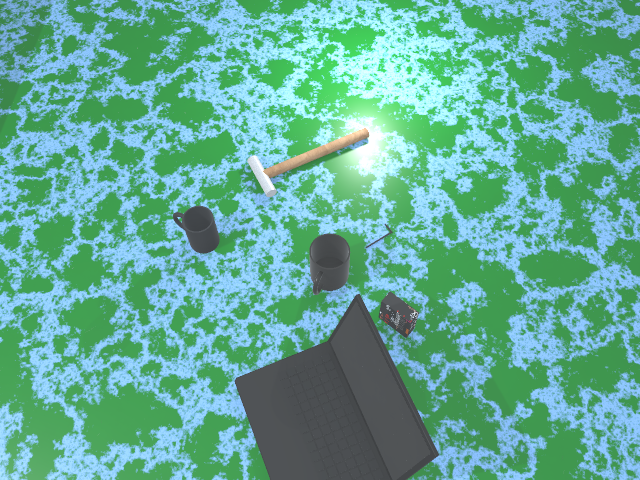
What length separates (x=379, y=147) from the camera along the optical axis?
1.596 meters

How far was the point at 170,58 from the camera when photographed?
5.728ft

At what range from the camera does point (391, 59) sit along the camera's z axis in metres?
1.738

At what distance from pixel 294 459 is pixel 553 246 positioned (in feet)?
2.413

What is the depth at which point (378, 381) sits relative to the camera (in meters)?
1.178

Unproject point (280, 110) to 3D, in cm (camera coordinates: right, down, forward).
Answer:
(-10.1, -33.0, 165.5)

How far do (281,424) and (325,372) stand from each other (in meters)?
0.134

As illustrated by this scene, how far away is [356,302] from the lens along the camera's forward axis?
119.7 centimetres

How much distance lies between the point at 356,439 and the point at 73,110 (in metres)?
1.083

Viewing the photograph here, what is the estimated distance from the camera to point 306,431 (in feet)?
4.106

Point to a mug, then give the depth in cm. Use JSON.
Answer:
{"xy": [199, 222], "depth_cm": 146.1}

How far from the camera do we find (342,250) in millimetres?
1395

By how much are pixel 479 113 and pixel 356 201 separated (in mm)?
412

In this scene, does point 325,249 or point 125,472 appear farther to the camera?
point 325,249

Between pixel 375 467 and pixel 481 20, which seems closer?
pixel 375 467

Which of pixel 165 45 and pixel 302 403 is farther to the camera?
pixel 165 45

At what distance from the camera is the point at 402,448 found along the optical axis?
1.145 m

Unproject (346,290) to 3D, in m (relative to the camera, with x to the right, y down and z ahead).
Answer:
(0.058, 0.110, 1.410)

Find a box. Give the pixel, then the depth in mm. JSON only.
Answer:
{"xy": [398, 314], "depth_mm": 1292}
